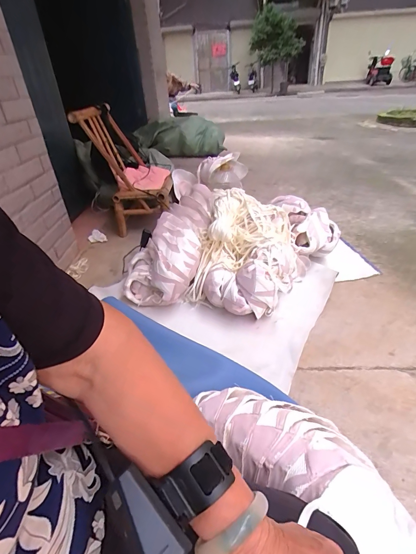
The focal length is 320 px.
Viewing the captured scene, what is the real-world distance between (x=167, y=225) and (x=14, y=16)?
42.67 inches

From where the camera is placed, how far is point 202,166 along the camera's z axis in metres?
1.577

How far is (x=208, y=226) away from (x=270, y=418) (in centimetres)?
77.8

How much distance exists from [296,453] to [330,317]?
0.721 meters

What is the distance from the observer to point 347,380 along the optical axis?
892 millimetres

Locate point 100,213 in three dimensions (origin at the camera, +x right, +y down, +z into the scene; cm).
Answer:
(-64.7, -38.2, 189.3)

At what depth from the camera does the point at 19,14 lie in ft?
4.175

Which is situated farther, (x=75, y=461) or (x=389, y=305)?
(x=389, y=305)

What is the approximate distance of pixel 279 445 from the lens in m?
0.474

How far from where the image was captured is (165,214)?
1.148 m

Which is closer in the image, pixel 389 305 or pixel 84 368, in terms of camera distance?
pixel 84 368

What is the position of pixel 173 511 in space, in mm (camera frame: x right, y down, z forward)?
(-25, 172, 231)

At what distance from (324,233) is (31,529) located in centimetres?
129.2

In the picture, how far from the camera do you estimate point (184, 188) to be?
1.746 meters

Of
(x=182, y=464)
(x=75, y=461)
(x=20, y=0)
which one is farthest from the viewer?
(x=20, y=0)

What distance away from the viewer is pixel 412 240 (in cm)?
160.6

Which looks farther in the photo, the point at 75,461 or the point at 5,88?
the point at 5,88

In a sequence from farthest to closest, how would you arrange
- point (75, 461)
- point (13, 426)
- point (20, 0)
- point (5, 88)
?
point (20, 0) > point (5, 88) > point (75, 461) > point (13, 426)

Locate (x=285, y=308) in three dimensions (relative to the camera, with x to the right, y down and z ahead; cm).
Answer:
(28.5, 11.5, 115.5)

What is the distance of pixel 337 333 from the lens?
40.86 inches

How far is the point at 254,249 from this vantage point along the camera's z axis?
1120mm

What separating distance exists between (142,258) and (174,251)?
16.2 cm

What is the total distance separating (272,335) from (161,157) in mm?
1421
